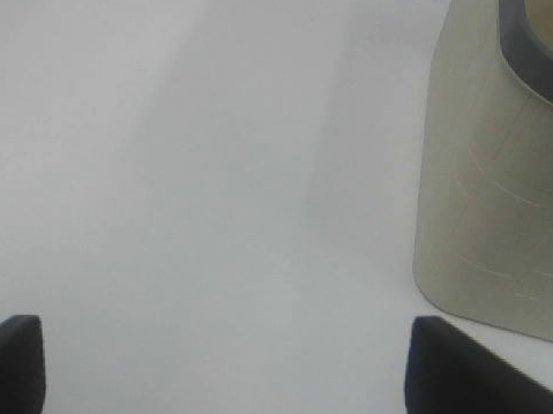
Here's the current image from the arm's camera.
Straight-line range from the fingertips to the beige bin located at (516,170): 23 cm.
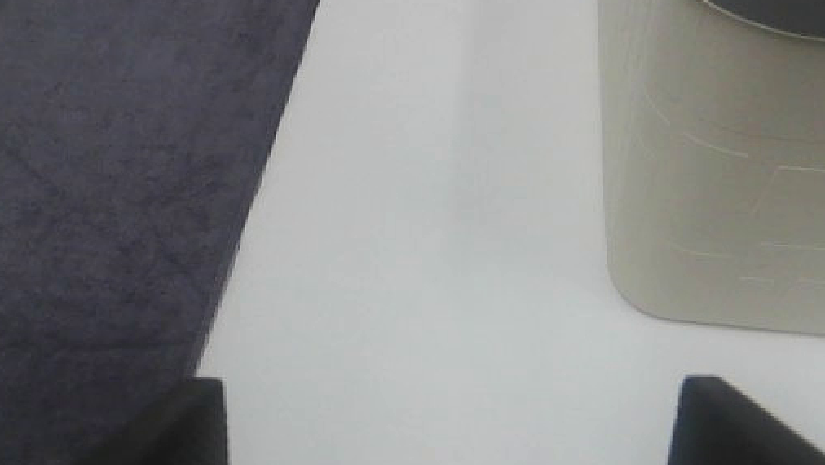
Straight-line range from the fingertips to the beige bin located at (776,168): 23 cm.
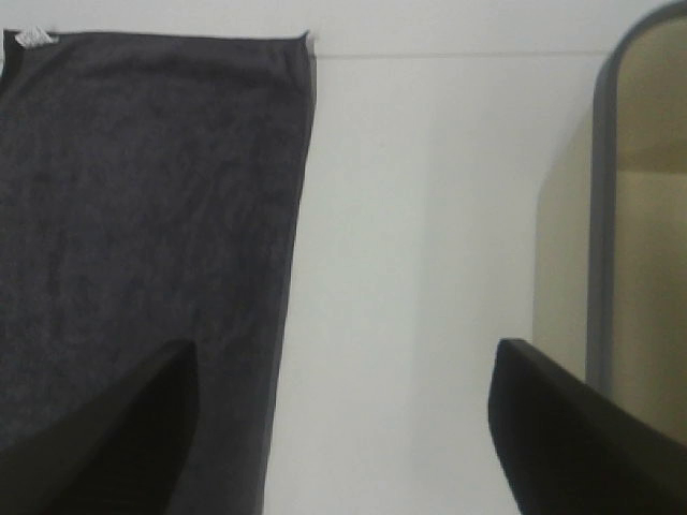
Straight-line range from the fingertips to the beige bin located at (644,215): 40 cm.
